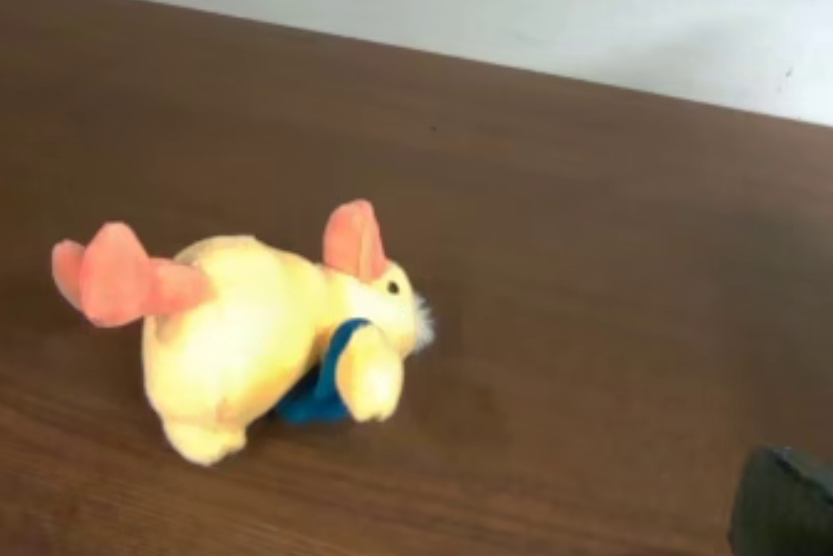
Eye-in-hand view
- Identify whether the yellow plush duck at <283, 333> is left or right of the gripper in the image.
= left
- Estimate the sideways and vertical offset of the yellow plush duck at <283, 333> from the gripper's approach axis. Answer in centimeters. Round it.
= 3 left, then 9 down
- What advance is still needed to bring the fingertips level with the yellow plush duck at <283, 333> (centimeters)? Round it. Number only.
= 16
